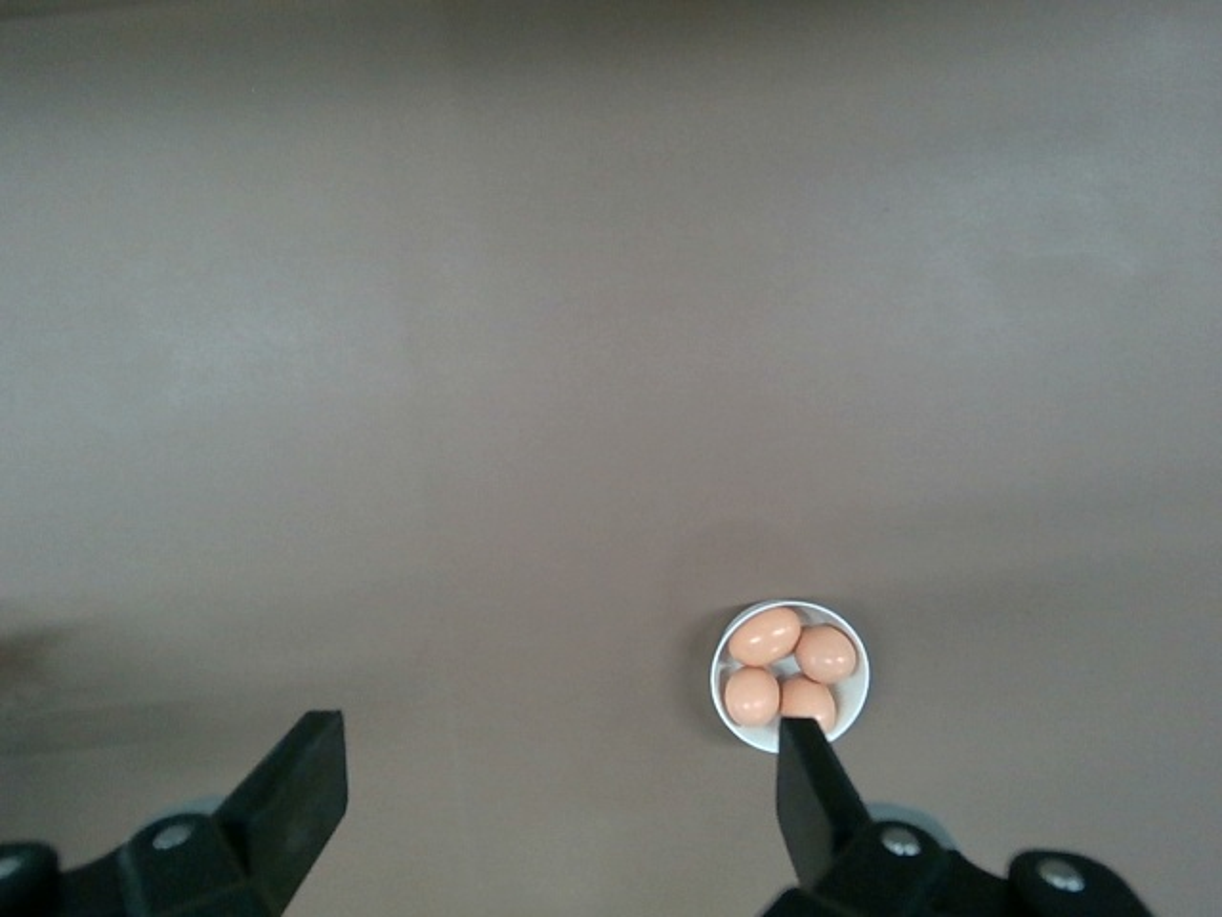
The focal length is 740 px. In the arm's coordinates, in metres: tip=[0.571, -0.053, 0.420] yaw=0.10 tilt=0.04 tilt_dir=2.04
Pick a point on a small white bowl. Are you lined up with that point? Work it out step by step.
Small white bowl: at (850, 692)
Where the gripper would land: (605, 497)
Gap right in the picture ≈ 0.183 m
Gap up in the picture ≈ -0.146 m
Picture right, in the arm's axes = (cos(yaw), sin(yaw)) = (cos(0.10), sin(0.10)) = (0.995, 0.100)
Picture up, in the arm's axes = (-sin(yaw), cos(yaw)) = (-0.100, 0.995)
Move = gap right * picture right + gap up * picture up = 0.183 * (0.995, 0.100) + (-0.146) * (-0.100, 0.995) = (0.197, -0.127) m
New position = tip + move = (0.571, -0.053) + (0.197, -0.127) = (0.768, -0.180) m
Length of the move = sqrt(0.197^2 + (-0.127)^2) = 0.234 m
Lined up (within 0.02 m)? 0.234 >= 0.02, so no
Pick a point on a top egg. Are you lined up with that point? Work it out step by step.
Top egg: at (766, 639)
Where the gripper would land: (605, 497)
Gap right in the picture ≈ 0.119 m
Gap up in the picture ≈ -0.103 m
Picture right, in the arm's axes = (cos(yaw), sin(yaw)) = (cos(0.10), sin(0.10)) = (0.995, 0.100)
Picture up, in the arm's axes = (-sin(yaw), cos(yaw)) = (-0.100, 0.995)
Move = gap right * picture right + gap up * picture up = 0.119 * (0.995, 0.100) + (-0.103) * (-0.100, 0.995) = (0.129, -0.091) m
New position = tip + move = (0.571, -0.053) + (0.129, -0.091) = (0.700, -0.144) m
Length of the move = sqrt(0.129^2 + (-0.091)^2) = 0.158 m
Lined up (within 0.02 m)? 0.158 >= 0.02, so no
